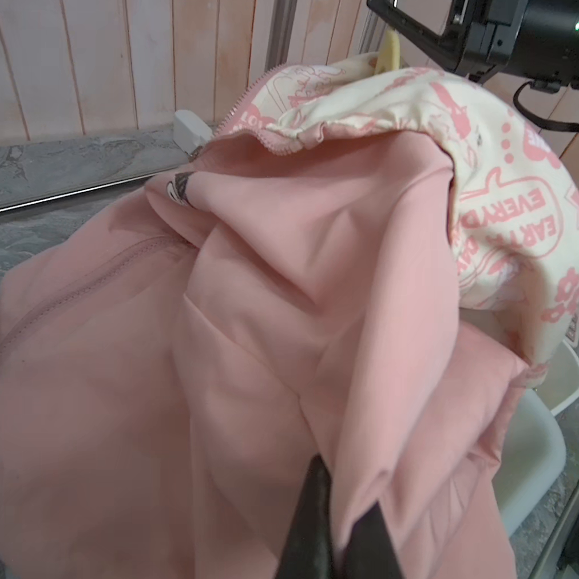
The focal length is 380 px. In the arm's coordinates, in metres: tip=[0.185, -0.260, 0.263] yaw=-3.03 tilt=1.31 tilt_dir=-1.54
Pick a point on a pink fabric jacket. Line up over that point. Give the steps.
Pink fabric jacket: pixel (129, 381)
Going straight down, the gripper lands: below the picture
Offset right in the picture ≈ -0.086 m
Offset up in the picture ≈ 0.071 m
Picture right, in the arm's axes = (cos(yaw), sin(yaw)) = (cos(-3.03), sin(-3.03)) = (-0.994, -0.111)
Picture up, in the arm's axes = (-sin(yaw), cos(yaw)) = (0.111, -0.994)
Move = offset right × picture right + offset up × picture up = -0.086 × (-0.994, -0.111) + 0.071 × (0.111, -0.994) = (0.093, -0.061) m
New position = tip + move = (0.185, -0.260) + (0.093, -0.061) = (0.278, -0.321) m
Distance to move = √(0.093² + (-0.061)²) = 0.111 m
Already lined up (within 0.02 m)? 0.111 ≥ 0.02, so no
